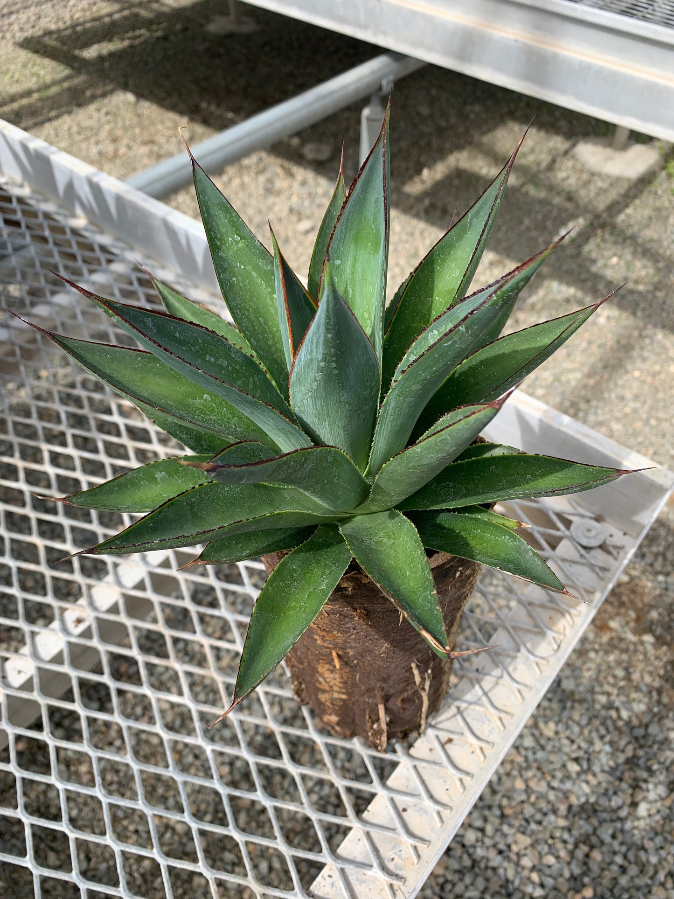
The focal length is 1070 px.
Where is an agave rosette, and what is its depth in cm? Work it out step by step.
Position in the image: (335, 413)
Edges: (66, 498), (591, 314)
Size in pixels = sqrt((591 - 66)**2 + (498 - 314)**2) = 556 px
True size ~ 33.6 cm
Depth = focal length * true size / size in pixels = 1070 * 33.6 / 556 = 64.7 cm
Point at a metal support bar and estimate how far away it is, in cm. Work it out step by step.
Position in the image: (275, 123)
Edges: (137, 188), (420, 61)
Size in pixels = sqrt((420 - 137)**2 + (188 - 61)**2) = 310 px
True size ~ 36.0 cm
Depth = focal length * true size / size in pixels = 1070 * 36.0 / 310 = 124.3 cm
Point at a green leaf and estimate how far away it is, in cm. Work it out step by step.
Position in the image: (217, 517)
Edges: (84, 551), (328, 510)
Size in pixels = sqrt((328 - 84)**2 + (551 - 510)**2) = 247 px
True size ~ 14.3 cm
Depth = focal length * true size / size in pixels = 1070 * 14.3 / 247 = 61.9 cm
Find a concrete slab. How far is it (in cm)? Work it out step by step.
Position in the image: (618, 158)
Edges: (573, 152), (661, 163)
Size in pixels = sqrt((661 - 573)**2 + (163 - 152)**2) = 89 px
True size ~ 15.7 cm
Depth = focal length * true size / size in pixels = 1070 * 15.7 / 89 = 188.8 cm
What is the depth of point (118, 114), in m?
2.11
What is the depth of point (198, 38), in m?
2.44
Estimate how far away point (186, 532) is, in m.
0.61
